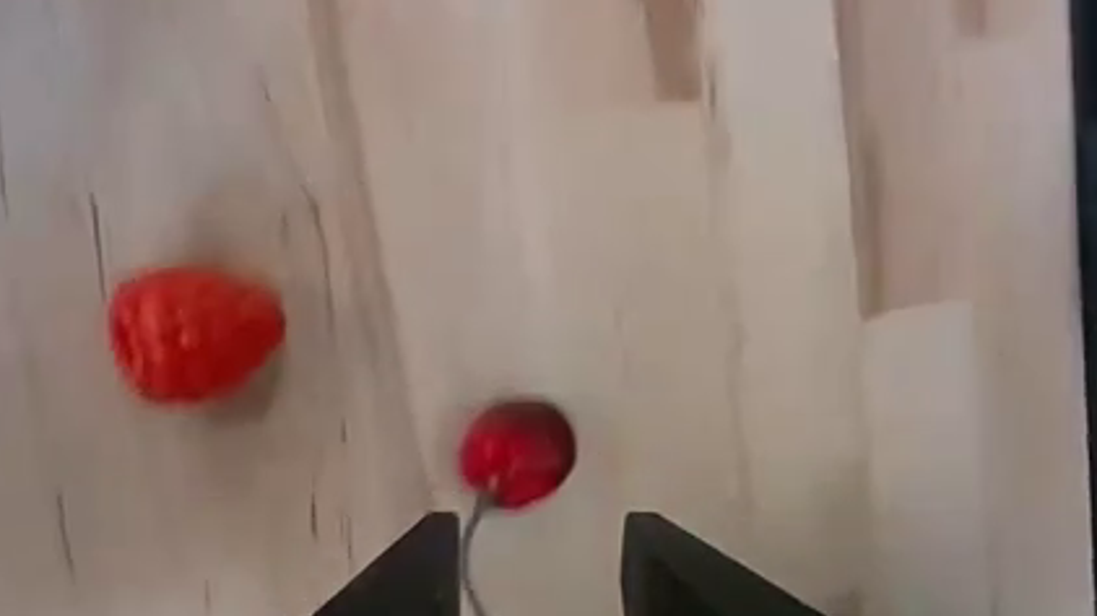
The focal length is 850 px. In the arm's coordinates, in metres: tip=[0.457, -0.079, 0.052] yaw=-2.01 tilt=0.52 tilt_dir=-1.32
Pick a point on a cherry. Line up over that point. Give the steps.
Cherry: pixel (516, 450)
Spot straight below the gripper: (404, 497)
Gap right in the image ≈ 0.017 m
Gap up in the image ≈ 0.010 m
Image right, in the arm's axes = (cos(yaw), sin(yaw)) = (cos(-2.01), sin(-2.01)) = (-0.425, -0.905)
Image up, in the arm's axes = (-sin(yaw), cos(yaw)) = (0.905, -0.425)
Move = gap right · image right + gap up · image up = 0.017 · (-0.425, -0.905) + 0.010 · (0.905, -0.425) = (0.002, -0.020) m
Target = tip + move = (0.457, -0.079) + (0.002, -0.020) = (0.459, -0.099) m
Distance to move = √(0.002² + (-0.020)²) = 0.02010 m
Lined up before the move (within 0.02 m)? 0.02010 ≥ 0.02, so no
